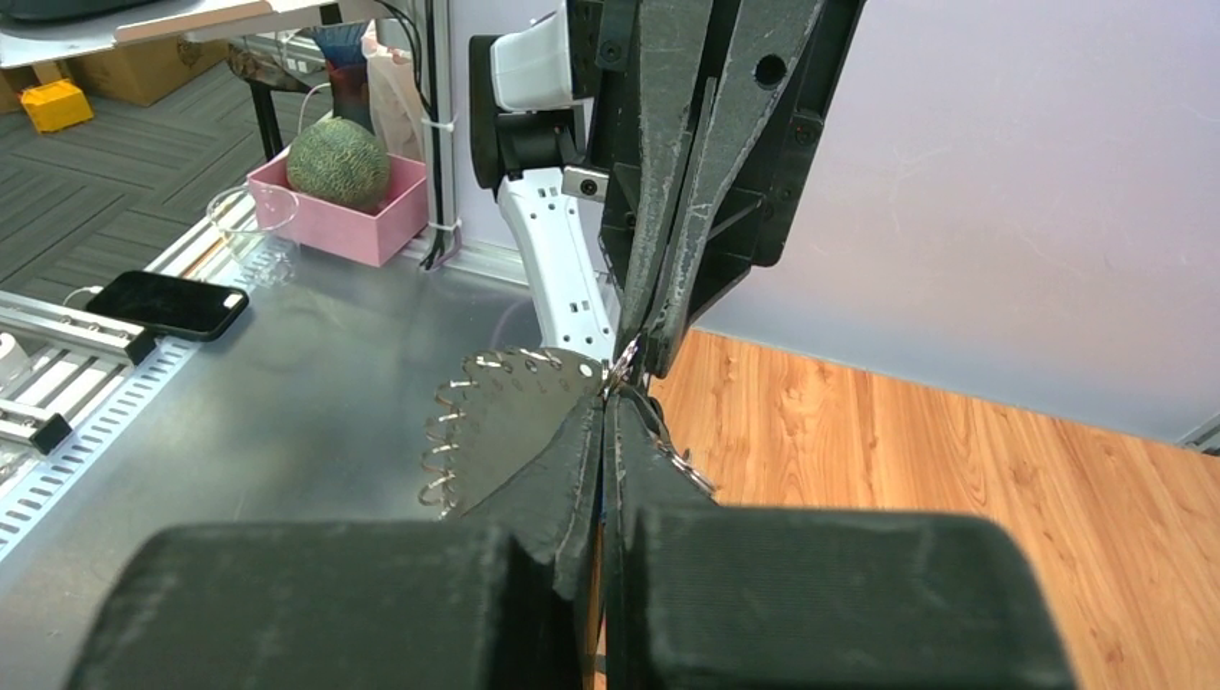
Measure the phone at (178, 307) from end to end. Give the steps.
Physical span ~ 14.9 cm
Edges: (99, 292), (235, 318)
Span in pixels = sqrt((235 - 99)**2 + (318 - 292)**2) = 138 px
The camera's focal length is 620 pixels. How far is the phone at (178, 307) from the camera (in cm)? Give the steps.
Distance = focal length * physical span / span in pixels = 620 * 14.9 / 138 = 66.9 cm
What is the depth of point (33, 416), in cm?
53.5
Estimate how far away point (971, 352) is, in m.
0.775
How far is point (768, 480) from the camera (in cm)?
63.4
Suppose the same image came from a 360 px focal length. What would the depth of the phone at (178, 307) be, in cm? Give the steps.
Distance = focal length * physical span / span in pixels = 360 * 14.9 / 138 = 38.9 cm
